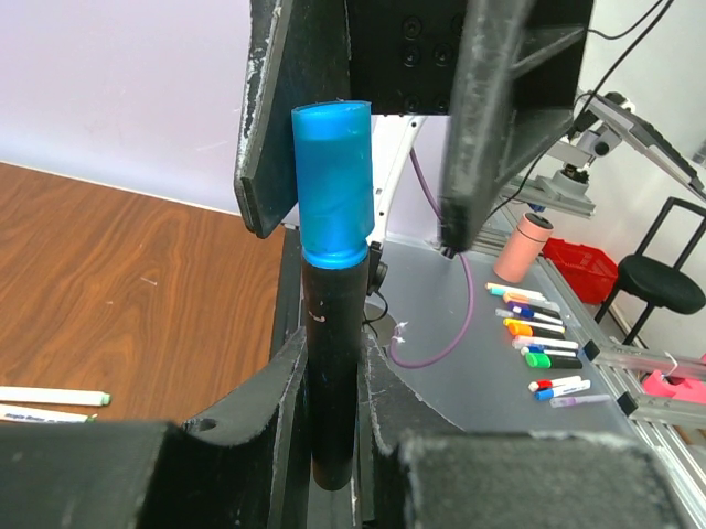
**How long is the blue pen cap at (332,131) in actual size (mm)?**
37

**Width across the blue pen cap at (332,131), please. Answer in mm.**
17

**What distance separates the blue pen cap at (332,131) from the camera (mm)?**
90

